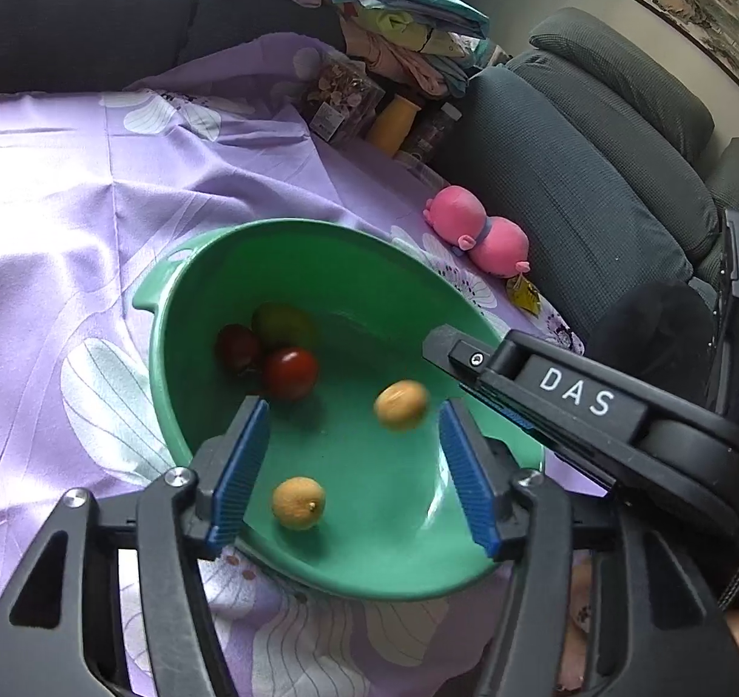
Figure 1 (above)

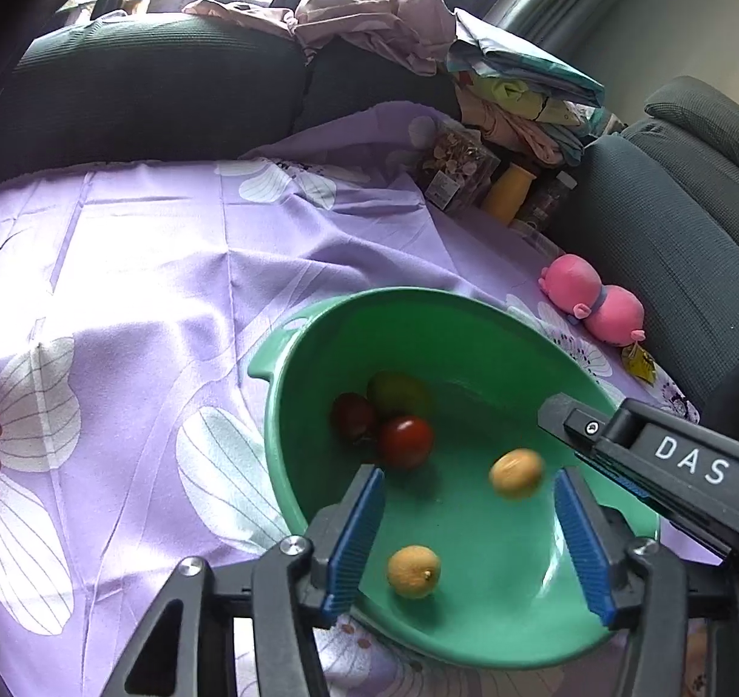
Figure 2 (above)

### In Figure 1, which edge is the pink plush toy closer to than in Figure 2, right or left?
Left.

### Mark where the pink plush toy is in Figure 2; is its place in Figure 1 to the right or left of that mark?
Left.

